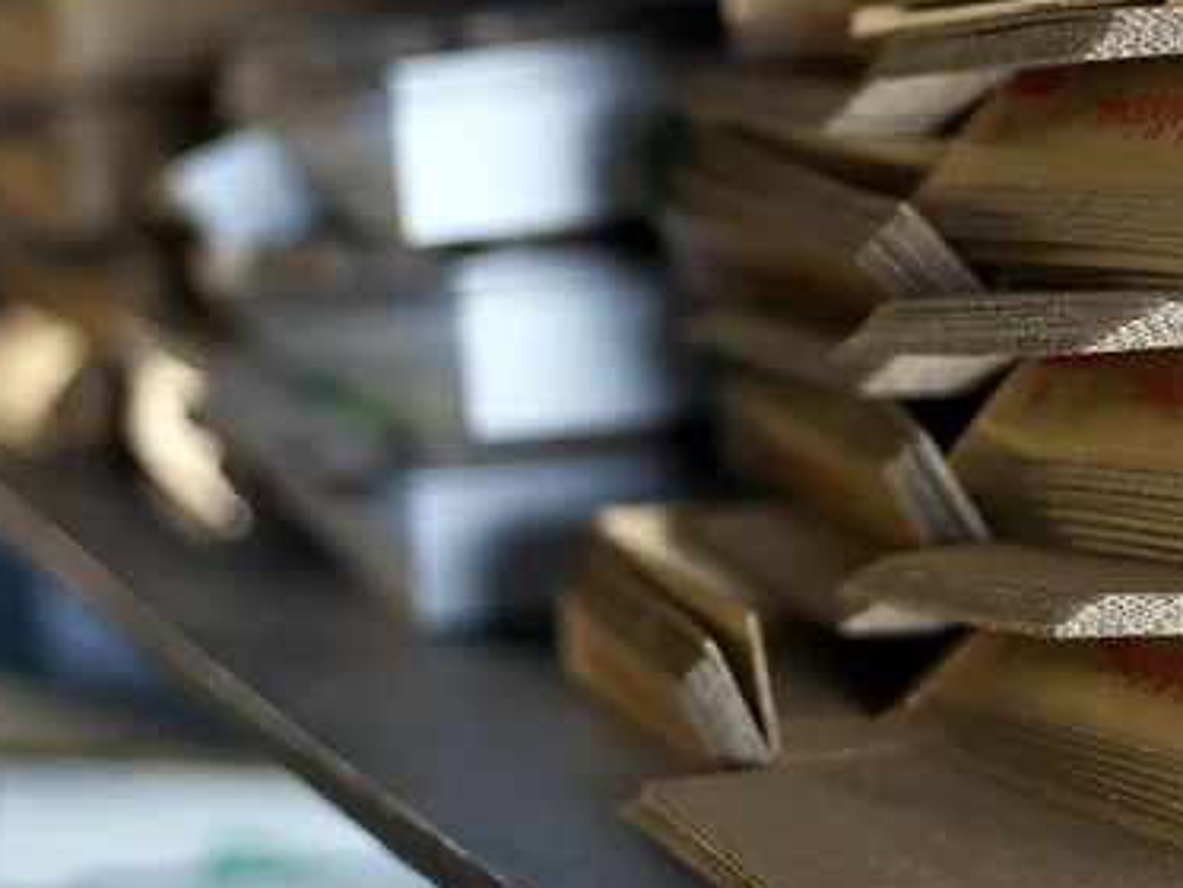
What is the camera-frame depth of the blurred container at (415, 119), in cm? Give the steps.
Edge pixels: (224, 111), (664, 91)
True span across the line of sight: about 13.5 cm
Apparent span = sqrt((664 - 224)^2 + (111 - 91)^2) = 440 px
Focal length: about 5320 px
Depth = focal length * true span / apparent span = 5320 * 13.5 / 440 = 163.2 cm
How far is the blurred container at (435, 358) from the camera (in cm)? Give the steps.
Edge pixels: (248, 343), (676, 331)
True span across the line of sight: about 13.3 cm
Apparent span = sqrt((676 - 248)^2 + (343 - 331)^2) = 428 px
Depth = focal length * true span / apparent span = 5320 * 13.3 / 428 = 165.3 cm
